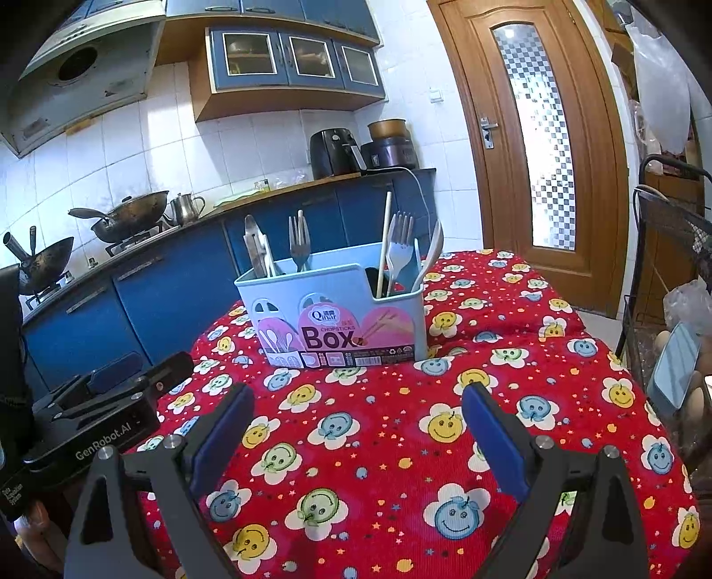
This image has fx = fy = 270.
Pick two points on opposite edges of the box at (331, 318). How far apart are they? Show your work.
Actual size ≈ 12.6 cm
Edge pixels: (325, 251), (337, 367)
Apparent size = √((337 − 325)² + (367 − 251)²) = 117 px
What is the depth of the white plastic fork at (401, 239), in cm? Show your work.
Actual size ≈ 6.9 cm
Edge pixels: (395, 281), (406, 213)
Apparent size = √((406 − 395)² + (281 − 213)²) = 69 px
Distance from the camera = focal length × actual size ÷ apparent size = 270 × 6.9 ÷ 69 = 27.0 cm
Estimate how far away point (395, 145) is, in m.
1.300
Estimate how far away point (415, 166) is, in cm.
140.2
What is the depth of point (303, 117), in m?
1.315
